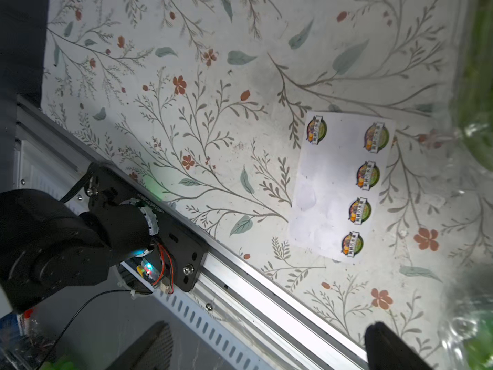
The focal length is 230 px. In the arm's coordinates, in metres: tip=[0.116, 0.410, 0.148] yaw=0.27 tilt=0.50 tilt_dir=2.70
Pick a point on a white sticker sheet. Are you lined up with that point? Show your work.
White sticker sheet: pixel (341, 186)
Spot straight below the gripper: (328, 241)
Gap right in the image: about 0.010 m
Gap up in the image: about 0.048 m
Image right, in the arm's axes = (cos(yaw), sin(yaw)) = (cos(0.27), sin(0.27)) = (0.964, 0.267)
Image up, in the arm's axes = (-sin(yaw), cos(yaw)) = (-0.267, 0.964)
Move = gap right * image right + gap up * image up = 0.010 * (0.964, 0.267) + 0.048 * (-0.267, 0.964) = (-0.003, 0.049) m
Target = tip + move = (0.116, 0.410) + (-0.003, 0.049) = (0.113, 0.459) m
Length of the move = sqrt((-0.003)^2 + 0.049^2) = 0.049 m
Lined up (within 0.02 m)? 0.049 >= 0.02, so no
